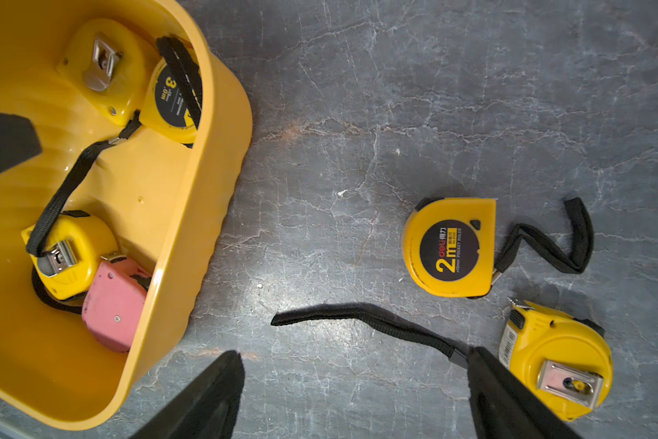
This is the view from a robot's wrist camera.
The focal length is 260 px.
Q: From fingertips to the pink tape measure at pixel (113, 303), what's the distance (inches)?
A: 8.1 in
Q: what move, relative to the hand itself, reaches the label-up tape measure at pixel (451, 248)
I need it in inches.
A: 2.3 in to the right, then 0.2 in up, then 2.9 in forward
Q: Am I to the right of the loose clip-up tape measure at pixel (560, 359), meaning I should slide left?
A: No
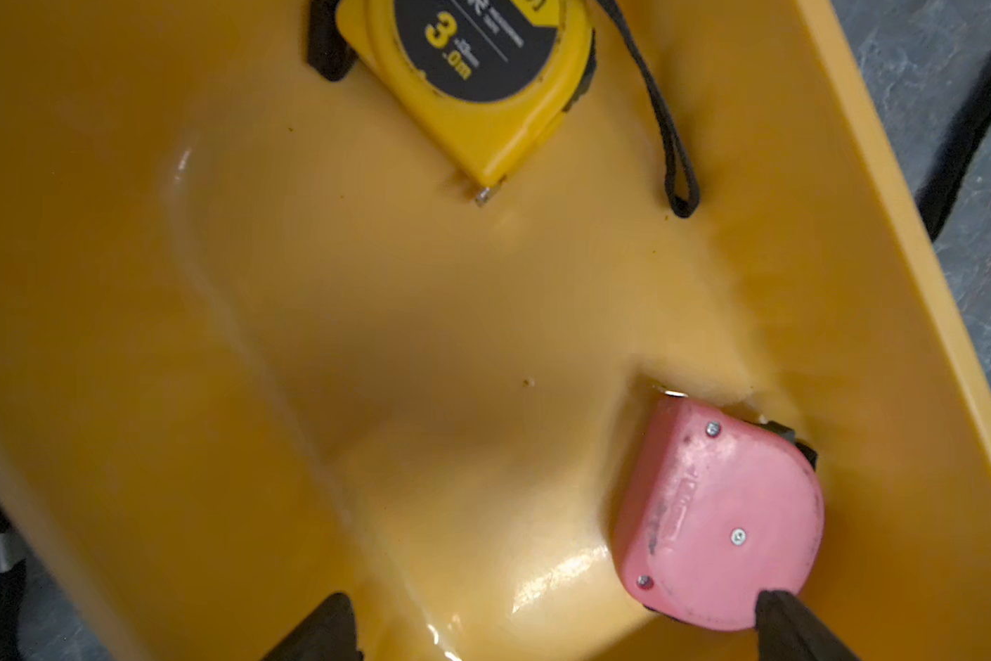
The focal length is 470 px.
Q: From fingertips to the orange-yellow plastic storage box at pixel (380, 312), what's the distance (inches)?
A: 3.7 in
